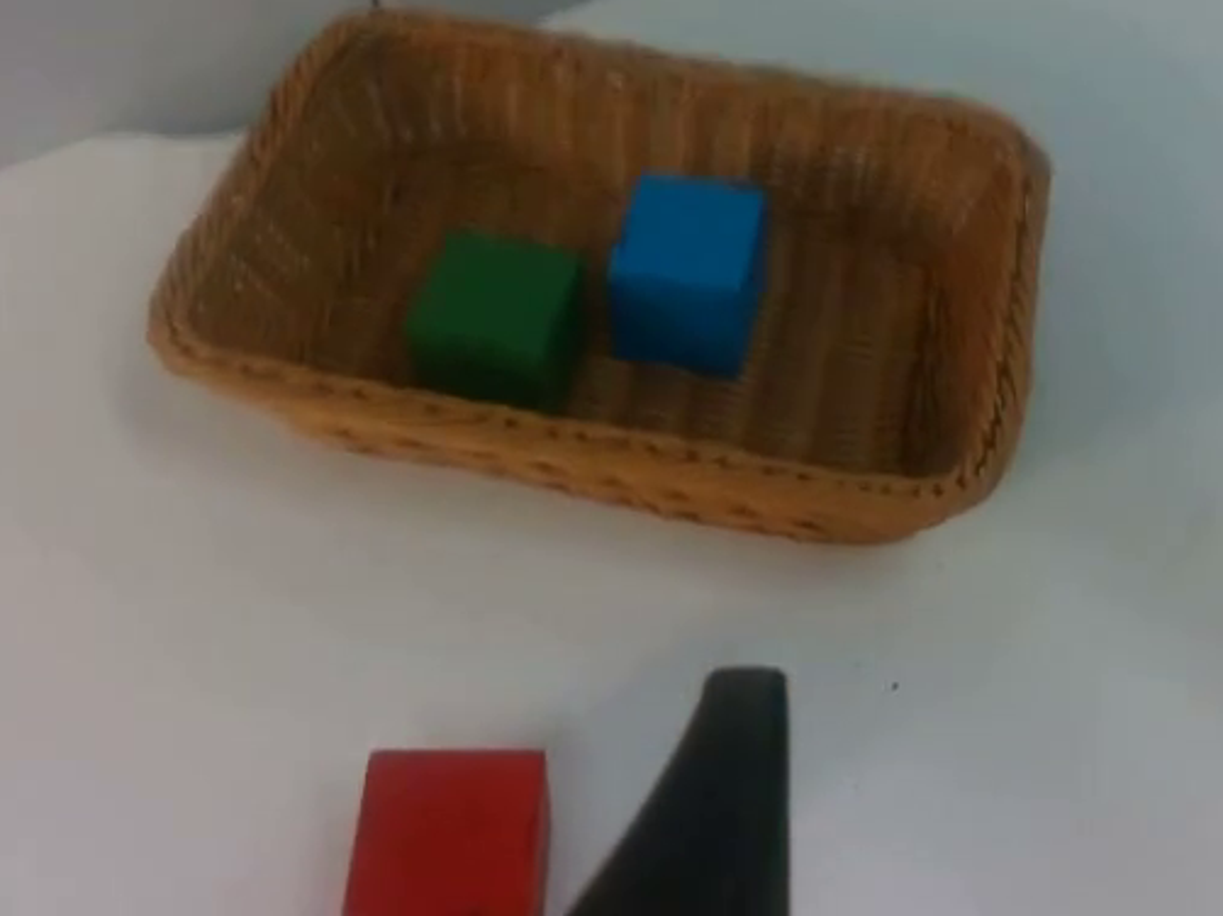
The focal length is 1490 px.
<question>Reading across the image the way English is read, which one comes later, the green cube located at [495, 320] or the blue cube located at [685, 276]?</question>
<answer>The blue cube</answer>
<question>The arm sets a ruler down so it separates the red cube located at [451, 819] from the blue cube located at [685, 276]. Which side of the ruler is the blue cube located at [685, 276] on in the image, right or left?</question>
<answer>Right</answer>
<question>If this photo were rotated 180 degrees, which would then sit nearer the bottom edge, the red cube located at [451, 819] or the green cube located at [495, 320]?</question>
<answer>The green cube</answer>
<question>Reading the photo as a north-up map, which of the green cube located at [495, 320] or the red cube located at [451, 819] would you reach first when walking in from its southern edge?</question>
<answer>The red cube</answer>
